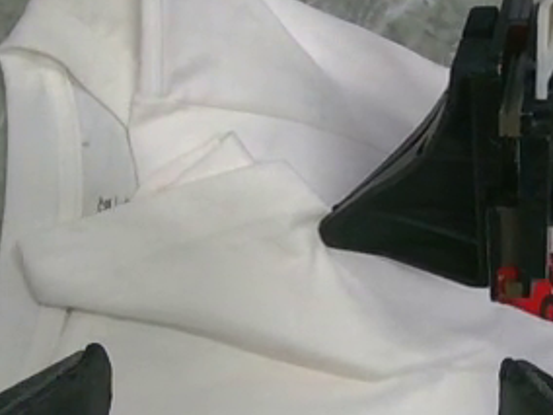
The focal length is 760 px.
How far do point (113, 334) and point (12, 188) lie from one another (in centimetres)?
7.0

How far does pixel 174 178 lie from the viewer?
34.6 centimetres

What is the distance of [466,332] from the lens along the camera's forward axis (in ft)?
1.37

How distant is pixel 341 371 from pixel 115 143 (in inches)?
6.01

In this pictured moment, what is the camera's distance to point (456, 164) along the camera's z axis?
288 mm

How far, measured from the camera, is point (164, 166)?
345 mm

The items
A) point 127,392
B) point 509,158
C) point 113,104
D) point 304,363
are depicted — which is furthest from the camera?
point 304,363

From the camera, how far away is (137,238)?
12.98 inches

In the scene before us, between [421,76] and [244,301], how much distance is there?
17.7 centimetres

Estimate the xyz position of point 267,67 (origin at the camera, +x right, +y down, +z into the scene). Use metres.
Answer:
(-0.004, -0.067, 0.379)

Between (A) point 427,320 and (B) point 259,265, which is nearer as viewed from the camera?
(B) point 259,265

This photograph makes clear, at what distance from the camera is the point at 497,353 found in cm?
43.8

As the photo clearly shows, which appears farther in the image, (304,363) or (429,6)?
(429,6)

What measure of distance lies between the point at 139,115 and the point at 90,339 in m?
0.10

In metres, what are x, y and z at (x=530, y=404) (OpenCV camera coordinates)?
(0.042, 0.033, 0.122)

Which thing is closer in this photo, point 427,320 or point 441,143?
point 441,143

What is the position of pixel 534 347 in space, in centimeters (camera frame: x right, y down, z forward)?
(16.1, 8.7, 45.9)

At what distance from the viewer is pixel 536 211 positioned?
264mm

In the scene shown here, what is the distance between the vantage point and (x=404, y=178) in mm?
303

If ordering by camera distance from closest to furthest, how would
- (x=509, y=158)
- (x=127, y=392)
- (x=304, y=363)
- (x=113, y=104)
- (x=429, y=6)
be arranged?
(x=509, y=158) → (x=127, y=392) → (x=113, y=104) → (x=304, y=363) → (x=429, y=6)

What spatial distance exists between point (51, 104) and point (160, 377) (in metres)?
0.12

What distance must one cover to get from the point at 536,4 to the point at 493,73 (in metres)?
0.03

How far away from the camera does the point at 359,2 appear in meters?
0.43
